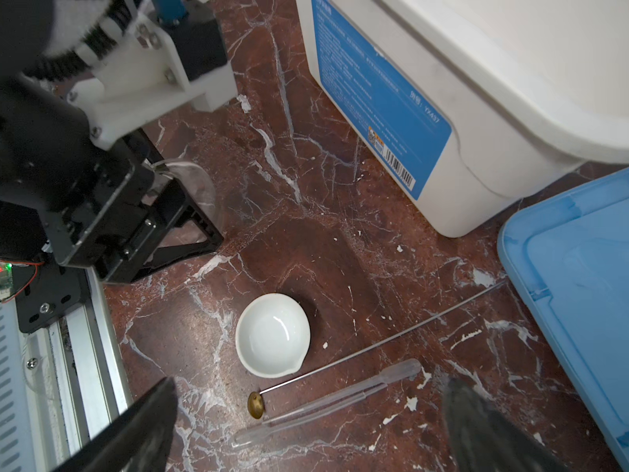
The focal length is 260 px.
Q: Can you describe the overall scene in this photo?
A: A robot arm with black and white parts reaches in over a reddish-brown marbled surface. On the surface are a small white dish, a clear plastic dropper and a thin metal tool with a rounded end. A white plastic tub with a blue label stands behind them, next to a light blue plastic lid.
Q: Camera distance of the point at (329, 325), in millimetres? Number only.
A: 251
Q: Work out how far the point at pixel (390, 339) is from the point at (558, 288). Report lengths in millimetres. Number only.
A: 153
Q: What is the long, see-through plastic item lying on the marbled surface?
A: A plastic dropper pipette
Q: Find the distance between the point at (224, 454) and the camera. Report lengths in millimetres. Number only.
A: 223
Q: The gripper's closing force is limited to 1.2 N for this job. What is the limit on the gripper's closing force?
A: 1.2 N
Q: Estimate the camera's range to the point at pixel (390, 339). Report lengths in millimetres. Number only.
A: 239
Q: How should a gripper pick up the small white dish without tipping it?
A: Grip it gently by the rim and keep it level.
